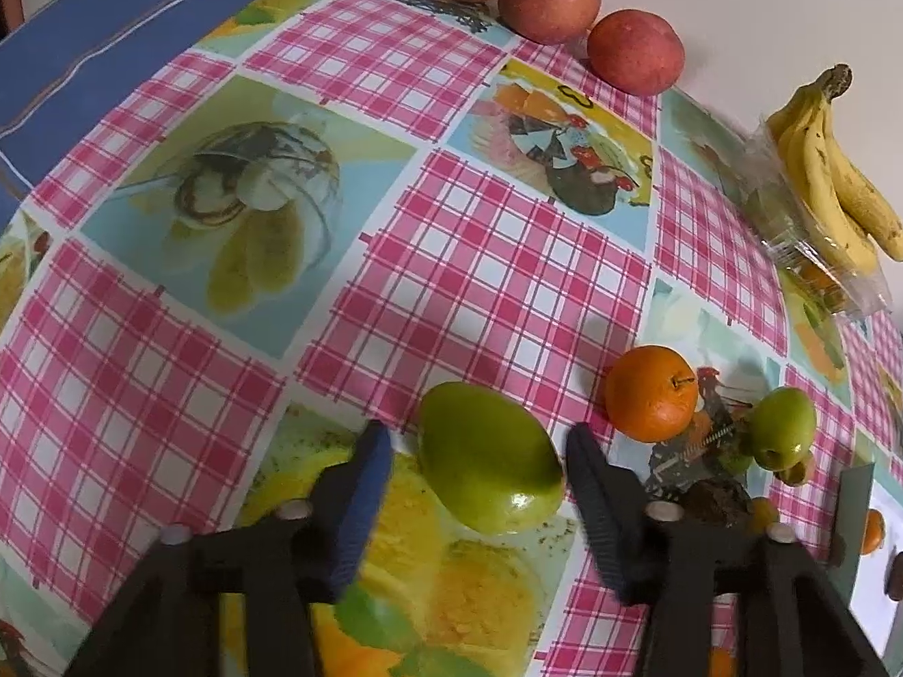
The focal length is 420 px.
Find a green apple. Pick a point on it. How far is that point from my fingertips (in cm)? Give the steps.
Where the fingertips would meet: pixel (472, 427), depth ≈ 13.1 cm
Green apple: pixel (488, 457), depth ≈ 10.9 cm
Ahead = object depth - fingertip depth = 10.9 - 13.1 = -2.2 cm
Right of the fingertips ≈ 0.4 cm
Down from the fingertips ≈ 0.3 cm
Distance = sqrt(ahead^2 + right^2 + down^2) = sqrt((-2.2)^2 + 0.4^2 + 0.3^2) = 2.3 cm
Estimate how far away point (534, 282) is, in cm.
17.3
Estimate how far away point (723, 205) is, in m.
0.261
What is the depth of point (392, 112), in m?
0.183
